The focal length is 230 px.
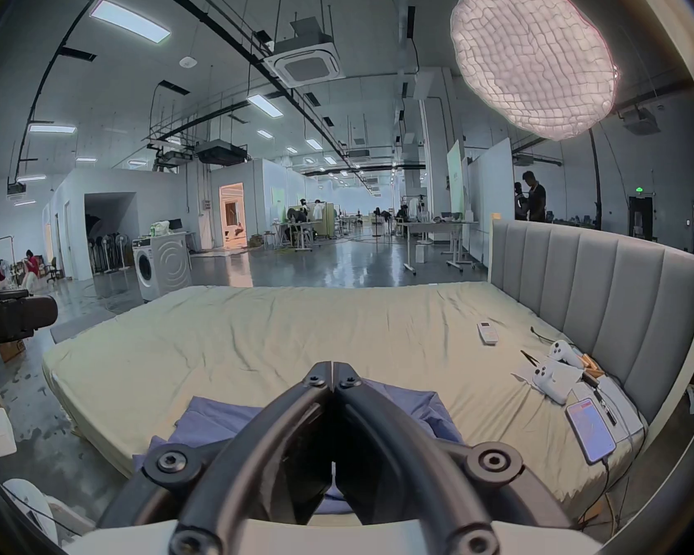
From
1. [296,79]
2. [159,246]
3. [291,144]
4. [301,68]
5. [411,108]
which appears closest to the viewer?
[159,246]

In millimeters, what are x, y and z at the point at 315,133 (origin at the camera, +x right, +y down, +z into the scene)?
(-1028, -4947, 7024)

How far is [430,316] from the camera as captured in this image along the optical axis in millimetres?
855

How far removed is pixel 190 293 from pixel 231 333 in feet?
2.438

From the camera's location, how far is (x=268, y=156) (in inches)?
290.60

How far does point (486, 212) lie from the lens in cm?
308.5

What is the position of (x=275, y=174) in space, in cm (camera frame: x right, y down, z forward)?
(-241.7, -351.4, 724.8)

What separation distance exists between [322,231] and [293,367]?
23.766 ft

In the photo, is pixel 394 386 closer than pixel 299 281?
Yes

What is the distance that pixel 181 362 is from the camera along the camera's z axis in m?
0.567

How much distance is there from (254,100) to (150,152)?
504.4cm

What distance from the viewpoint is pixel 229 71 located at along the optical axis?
3.961 m

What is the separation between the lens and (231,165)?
6.864 metres

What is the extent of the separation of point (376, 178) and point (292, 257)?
425.4 cm

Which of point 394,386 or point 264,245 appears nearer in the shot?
point 394,386

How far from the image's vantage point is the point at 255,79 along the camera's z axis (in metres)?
4.455

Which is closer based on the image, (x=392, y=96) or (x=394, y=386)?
(x=394, y=386)

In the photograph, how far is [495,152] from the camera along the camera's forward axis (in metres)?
2.416

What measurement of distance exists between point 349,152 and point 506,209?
6424mm

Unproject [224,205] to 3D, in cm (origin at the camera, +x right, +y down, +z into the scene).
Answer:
(-429.3, -252.0, 722.7)

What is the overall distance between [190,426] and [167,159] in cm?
857.7

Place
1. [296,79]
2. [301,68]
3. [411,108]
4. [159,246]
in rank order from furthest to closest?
[411,108]
[296,79]
[301,68]
[159,246]

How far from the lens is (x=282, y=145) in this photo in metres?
7.248
